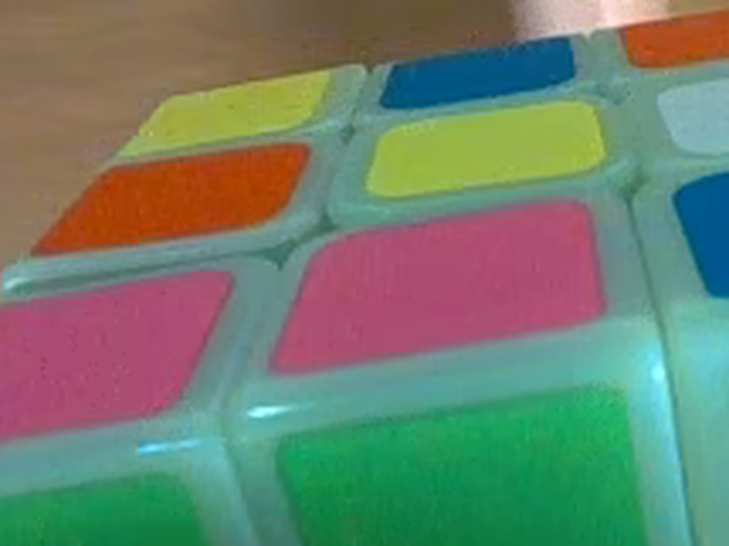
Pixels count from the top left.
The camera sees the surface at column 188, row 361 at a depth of 5.9 centimeters.
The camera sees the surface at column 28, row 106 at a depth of 31.3 centimeters.
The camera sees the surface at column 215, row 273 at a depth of 6.9 centimeters.
